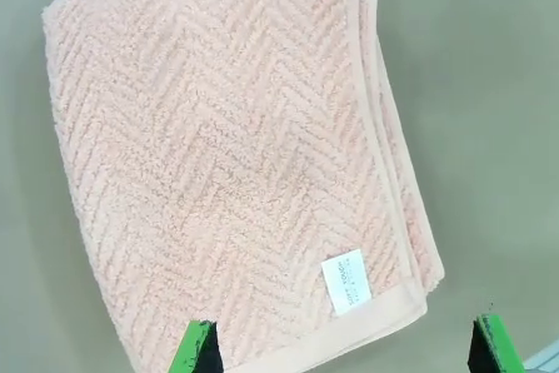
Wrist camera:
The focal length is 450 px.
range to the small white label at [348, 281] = 275 millimeters
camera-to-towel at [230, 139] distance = 240 millimeters
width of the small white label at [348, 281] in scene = 26 millimeters
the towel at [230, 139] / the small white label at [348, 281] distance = 110 millimeters
